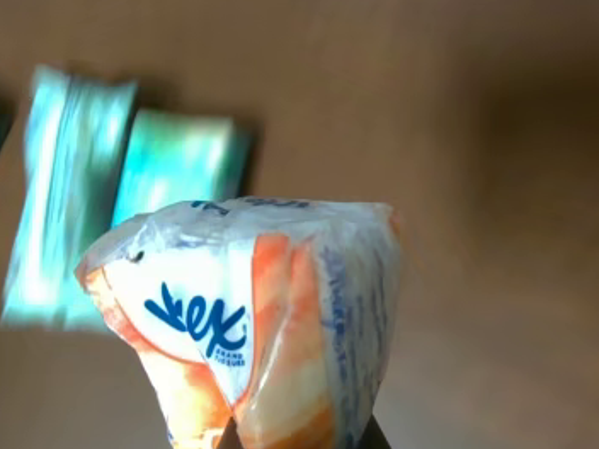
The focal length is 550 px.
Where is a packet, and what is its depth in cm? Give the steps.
Position in the image: (80, 111)
Endpoints: (27, 196), (112, 208)
Size in pixels = √((112 − 27)² + (208 − 196)²) = 86 px
Physical size ≈ 4.2 cm
Depth = focal length × physical size / size in pixels = 550 × 4.2 / 86 = 26.9 cm
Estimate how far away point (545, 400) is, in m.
0.217
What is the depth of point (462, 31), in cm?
24.1
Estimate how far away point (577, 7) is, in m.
0.227
